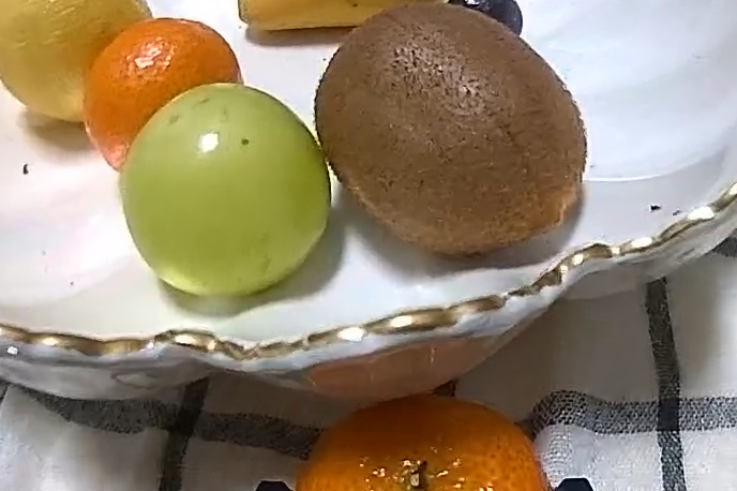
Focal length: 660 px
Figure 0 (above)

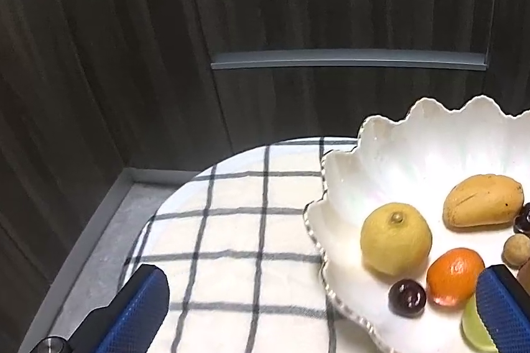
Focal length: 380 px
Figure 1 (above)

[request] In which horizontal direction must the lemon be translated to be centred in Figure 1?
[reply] left
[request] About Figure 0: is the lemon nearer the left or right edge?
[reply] left
